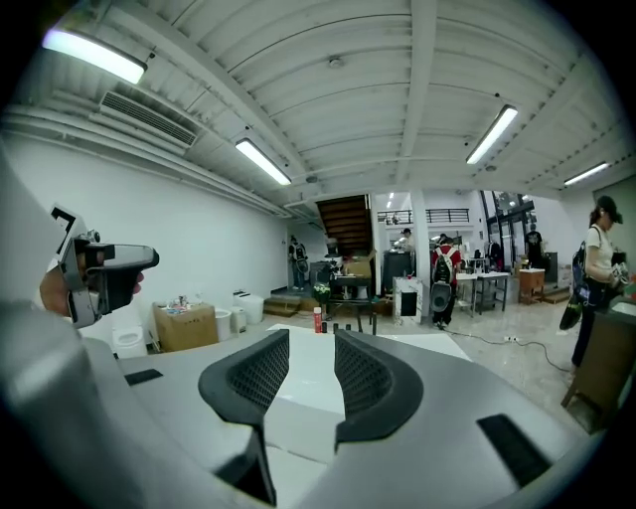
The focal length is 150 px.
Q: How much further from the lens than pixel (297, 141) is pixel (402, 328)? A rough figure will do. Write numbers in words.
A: one foot
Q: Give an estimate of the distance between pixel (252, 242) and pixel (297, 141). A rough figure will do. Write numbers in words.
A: eight feet
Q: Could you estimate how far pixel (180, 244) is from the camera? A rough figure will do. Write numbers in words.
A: six feet
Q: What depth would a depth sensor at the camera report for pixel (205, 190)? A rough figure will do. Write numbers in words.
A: seven feet
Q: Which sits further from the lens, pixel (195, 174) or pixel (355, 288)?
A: pixel (355, 288)
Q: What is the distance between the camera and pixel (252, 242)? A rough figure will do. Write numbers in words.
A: eleven feet
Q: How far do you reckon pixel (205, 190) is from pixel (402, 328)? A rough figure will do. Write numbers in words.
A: thirteen feet
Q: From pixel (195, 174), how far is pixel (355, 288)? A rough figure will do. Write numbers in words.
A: eleven feet
